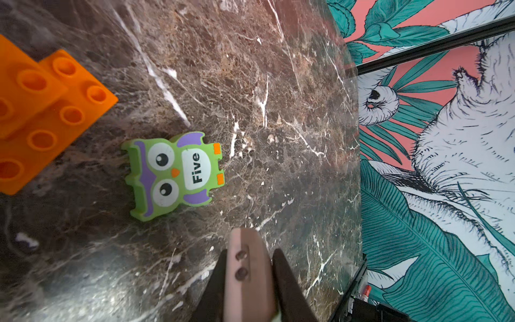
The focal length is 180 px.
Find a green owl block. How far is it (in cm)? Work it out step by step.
Pixel: (176, 172)
Edge pixels: (126, 182), (220, 170)
Apparent size = sqrt((220 - 126)^2 + (182 - 170)^2) = 95 px
Physical size ≈ 6.7 cm
Distance = focal length * physical size / apparent size = 180 * 6.7 / 95 = 12.7 cm
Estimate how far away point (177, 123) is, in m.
0.150
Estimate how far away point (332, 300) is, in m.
0.414
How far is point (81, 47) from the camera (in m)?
0.107
